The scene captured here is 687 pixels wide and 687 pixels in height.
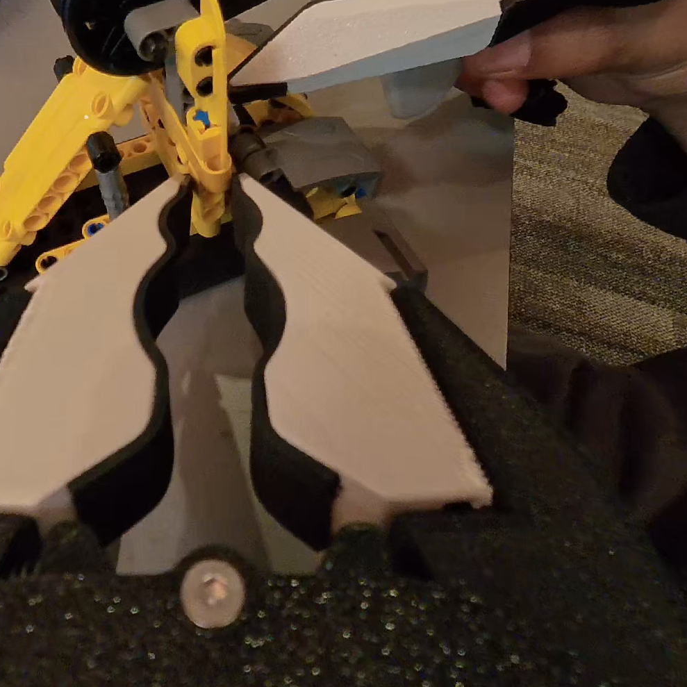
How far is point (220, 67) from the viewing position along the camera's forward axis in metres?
0.111

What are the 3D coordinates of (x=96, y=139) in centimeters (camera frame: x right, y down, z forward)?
(-6.1, -5.0, 12.1)

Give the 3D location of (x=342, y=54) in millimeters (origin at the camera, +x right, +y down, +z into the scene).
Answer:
(-1, -70, 128)

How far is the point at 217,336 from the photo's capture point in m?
0.189

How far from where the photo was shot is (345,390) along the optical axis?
8.2 centimetres

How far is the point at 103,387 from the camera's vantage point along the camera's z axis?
0.074 m

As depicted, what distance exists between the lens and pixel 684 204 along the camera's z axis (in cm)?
26.4

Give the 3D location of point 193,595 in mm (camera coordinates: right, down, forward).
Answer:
(-16, 24, 58)

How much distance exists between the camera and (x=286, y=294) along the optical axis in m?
0.095

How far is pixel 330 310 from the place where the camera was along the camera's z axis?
0.305 feet

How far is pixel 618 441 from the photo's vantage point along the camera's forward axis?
1.081 feet

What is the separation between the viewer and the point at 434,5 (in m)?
0.125
